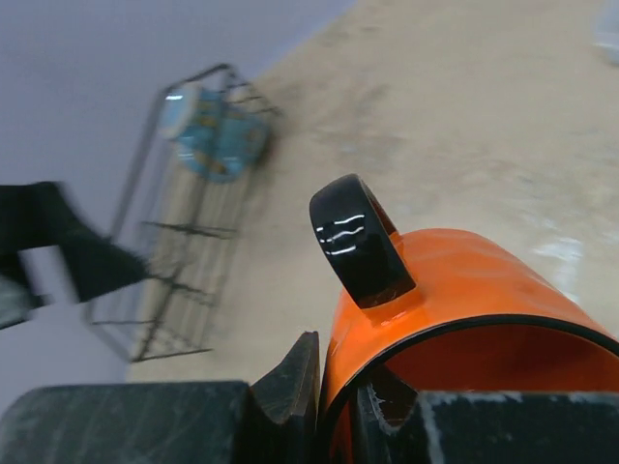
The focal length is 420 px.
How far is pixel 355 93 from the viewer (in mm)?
530

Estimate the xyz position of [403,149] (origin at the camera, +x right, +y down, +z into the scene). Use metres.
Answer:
(0.101, -0.088, 0.442)

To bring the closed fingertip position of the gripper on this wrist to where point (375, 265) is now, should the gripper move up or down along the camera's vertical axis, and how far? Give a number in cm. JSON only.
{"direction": "up", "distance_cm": 3.0}

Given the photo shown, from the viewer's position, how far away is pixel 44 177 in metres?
0.800

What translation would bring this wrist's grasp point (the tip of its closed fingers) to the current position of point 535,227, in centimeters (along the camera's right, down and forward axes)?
(16.8, -4.1, 17.0)

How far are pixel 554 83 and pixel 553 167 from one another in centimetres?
7.7

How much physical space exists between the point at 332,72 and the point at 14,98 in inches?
23.65

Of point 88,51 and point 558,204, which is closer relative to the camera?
point 558,204

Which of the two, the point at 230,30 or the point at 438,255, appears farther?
the point at 230,30

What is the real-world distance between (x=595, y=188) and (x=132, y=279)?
0.349m

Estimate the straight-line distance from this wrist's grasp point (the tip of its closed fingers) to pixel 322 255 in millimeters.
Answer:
341

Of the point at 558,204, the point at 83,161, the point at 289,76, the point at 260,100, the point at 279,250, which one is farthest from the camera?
the point at 83,161

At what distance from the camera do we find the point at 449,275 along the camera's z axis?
0.111 metres

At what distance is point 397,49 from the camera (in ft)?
1.624

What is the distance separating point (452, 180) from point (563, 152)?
97 millimetres

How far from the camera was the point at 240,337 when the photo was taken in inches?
22.06

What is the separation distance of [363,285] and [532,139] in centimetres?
30.7

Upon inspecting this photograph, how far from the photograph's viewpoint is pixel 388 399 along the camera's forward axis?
8.0 cm

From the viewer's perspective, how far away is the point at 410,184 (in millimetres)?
421

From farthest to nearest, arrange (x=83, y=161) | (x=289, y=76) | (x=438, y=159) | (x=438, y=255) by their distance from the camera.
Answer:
(x=83, y=161), (x=289, y=76), (x=438, y=159), (x=438, y=255)

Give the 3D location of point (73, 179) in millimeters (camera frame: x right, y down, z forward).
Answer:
(-448, -100, 831)

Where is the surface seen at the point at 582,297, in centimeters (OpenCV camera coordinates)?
(19.1, 4.6, 27.6)

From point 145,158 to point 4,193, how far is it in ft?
2.077

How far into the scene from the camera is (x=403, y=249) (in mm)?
135

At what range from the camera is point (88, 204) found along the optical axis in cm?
84.1

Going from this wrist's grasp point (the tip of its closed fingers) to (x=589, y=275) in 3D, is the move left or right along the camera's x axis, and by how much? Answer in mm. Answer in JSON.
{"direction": "right", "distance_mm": 187}

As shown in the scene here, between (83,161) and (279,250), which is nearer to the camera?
(279,250)
